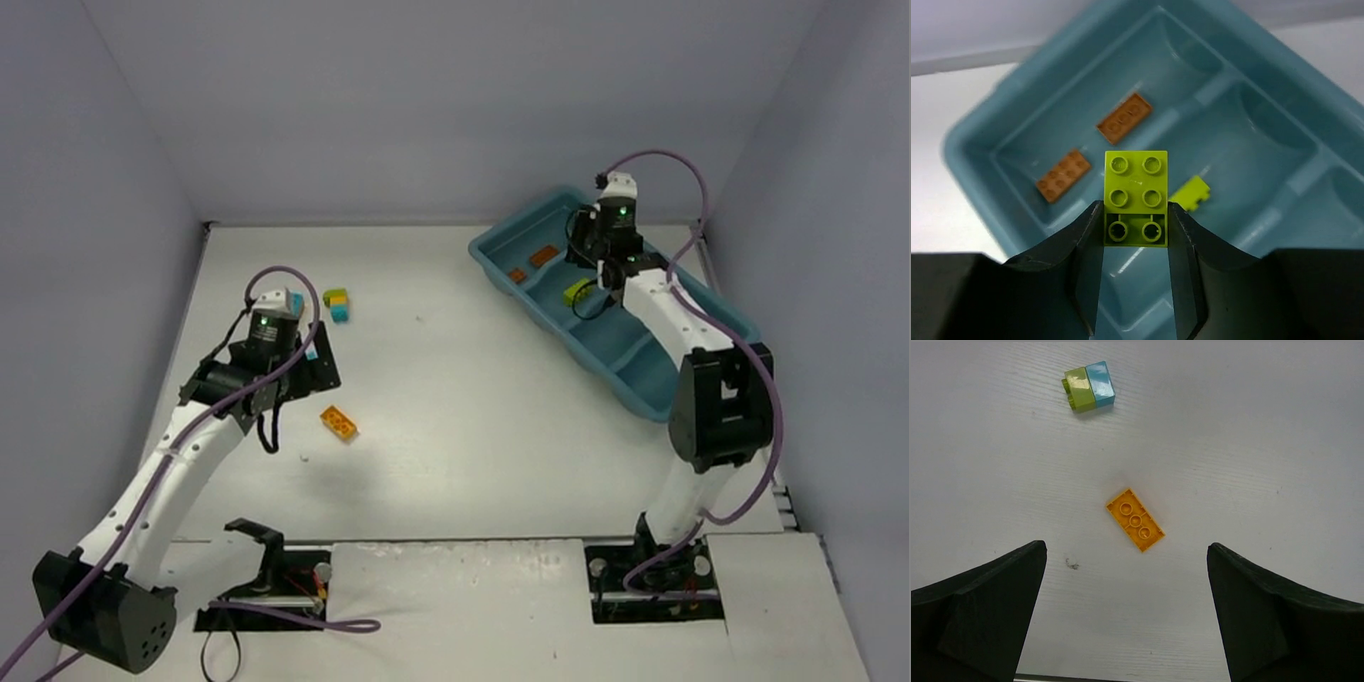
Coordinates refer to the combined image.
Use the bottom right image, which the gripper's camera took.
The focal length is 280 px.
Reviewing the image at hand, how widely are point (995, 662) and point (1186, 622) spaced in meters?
0.27

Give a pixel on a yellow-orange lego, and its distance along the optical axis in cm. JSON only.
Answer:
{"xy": [1135, 519], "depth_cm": 28.5}

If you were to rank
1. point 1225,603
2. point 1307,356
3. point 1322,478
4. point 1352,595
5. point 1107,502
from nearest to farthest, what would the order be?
1. point 1225,603
2. point 1107,502
3. point 1307,356
4. point 1322,478
5. point 1352,595

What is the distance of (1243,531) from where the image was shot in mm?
324

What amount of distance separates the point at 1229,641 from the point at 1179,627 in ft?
0.77

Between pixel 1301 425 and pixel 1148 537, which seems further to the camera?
pixel 1301 425

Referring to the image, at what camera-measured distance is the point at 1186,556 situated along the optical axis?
31.9cm

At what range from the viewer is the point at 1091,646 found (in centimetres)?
32.1

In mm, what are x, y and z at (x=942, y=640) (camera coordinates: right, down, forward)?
(-49, 32, 70)

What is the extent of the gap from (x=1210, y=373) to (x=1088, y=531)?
0.21m

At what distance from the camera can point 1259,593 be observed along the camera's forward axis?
0.286 ft

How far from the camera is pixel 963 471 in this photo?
0.27 m

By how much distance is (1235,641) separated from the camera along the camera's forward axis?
10.7cm

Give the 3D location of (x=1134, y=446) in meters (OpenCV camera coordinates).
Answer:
(0.000, -0.073, 0.291)

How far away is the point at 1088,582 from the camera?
12.11 inches

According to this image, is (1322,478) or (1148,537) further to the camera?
(1322,478)

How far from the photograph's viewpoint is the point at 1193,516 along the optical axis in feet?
1.02

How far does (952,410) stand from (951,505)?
3.63 inches
